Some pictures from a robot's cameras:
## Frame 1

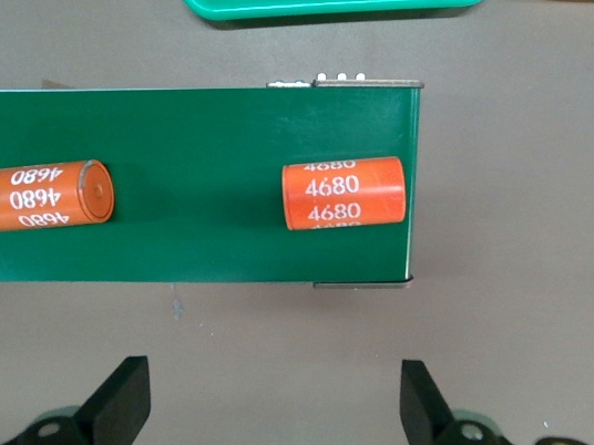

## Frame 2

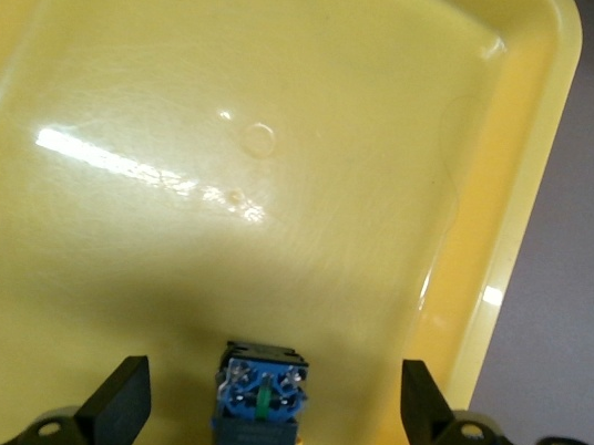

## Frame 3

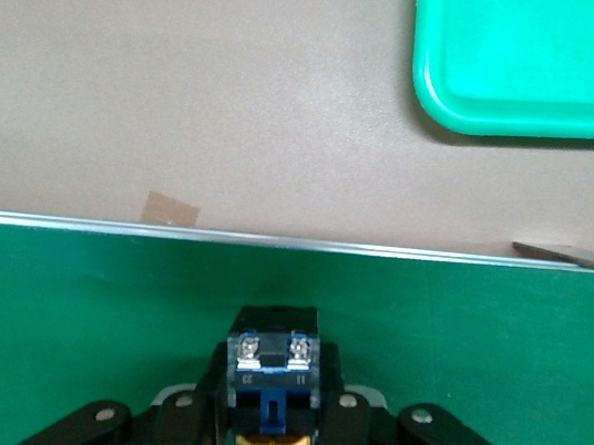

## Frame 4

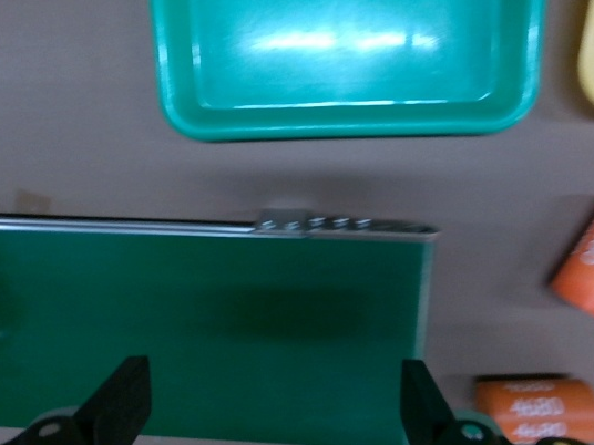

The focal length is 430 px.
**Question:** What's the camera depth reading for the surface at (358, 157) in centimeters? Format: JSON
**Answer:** {"answer_cm": 31.4}

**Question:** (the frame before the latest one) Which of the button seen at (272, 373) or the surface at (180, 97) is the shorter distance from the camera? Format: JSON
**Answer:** {"answer": "button seen at (272, 373)"}

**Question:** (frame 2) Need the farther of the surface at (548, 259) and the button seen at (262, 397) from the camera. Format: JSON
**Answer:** {"answer": "surface at (548, 259)"}

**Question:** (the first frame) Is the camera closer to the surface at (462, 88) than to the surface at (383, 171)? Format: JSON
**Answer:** {"answer": false}

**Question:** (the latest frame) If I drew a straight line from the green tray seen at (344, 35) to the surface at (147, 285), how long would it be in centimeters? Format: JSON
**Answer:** {"answer_cm": 21.3}

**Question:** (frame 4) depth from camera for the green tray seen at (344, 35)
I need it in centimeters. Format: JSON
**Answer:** {"answer_cm": 29.4}

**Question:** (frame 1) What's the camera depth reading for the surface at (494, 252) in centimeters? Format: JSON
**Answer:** {"answer_cm": 40.4}

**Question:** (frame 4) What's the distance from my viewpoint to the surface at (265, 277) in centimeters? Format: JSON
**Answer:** {"answer_cm": 27.0}

